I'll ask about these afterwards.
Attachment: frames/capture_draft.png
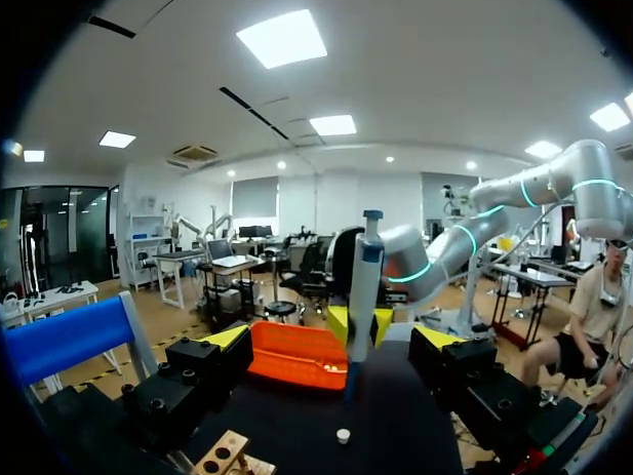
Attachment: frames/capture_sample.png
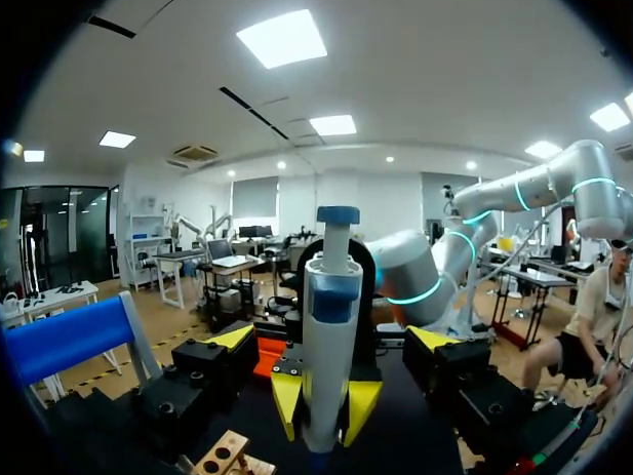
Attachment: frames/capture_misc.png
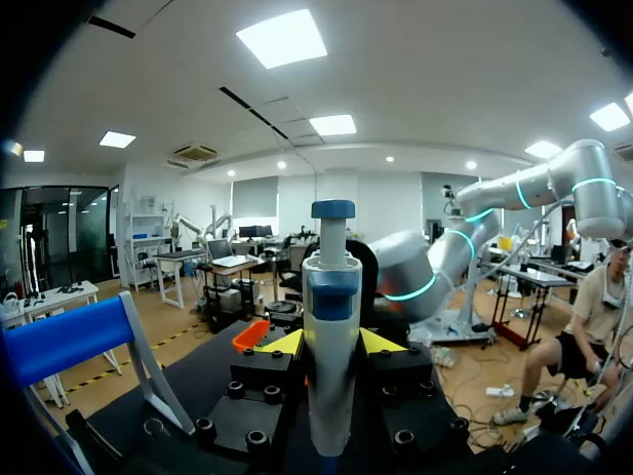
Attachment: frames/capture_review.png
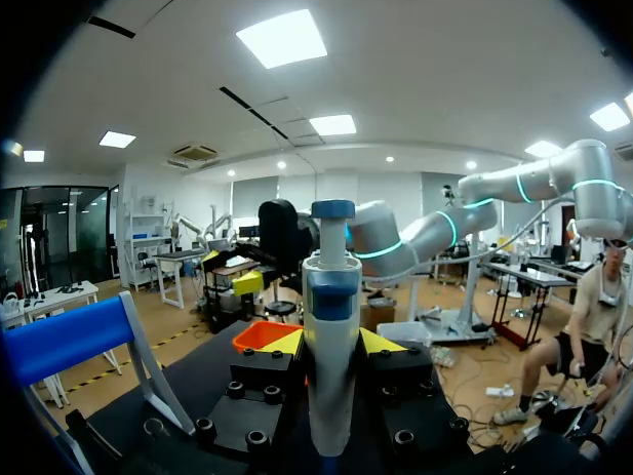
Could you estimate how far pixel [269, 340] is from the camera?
Around 0.58 m.

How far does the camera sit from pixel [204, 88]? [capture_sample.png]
Around 1.69 m.

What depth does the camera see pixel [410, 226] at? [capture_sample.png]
Around 4.86 m.

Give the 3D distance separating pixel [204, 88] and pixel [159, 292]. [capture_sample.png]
Around 3.35 m.

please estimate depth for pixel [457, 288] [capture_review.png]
Around 3.42 m.

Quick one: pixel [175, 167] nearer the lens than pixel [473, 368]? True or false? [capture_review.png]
False.

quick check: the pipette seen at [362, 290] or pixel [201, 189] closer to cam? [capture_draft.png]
The pipette seen at [362, 290].

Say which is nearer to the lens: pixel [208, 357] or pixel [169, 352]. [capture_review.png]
Pixel [208, 357].

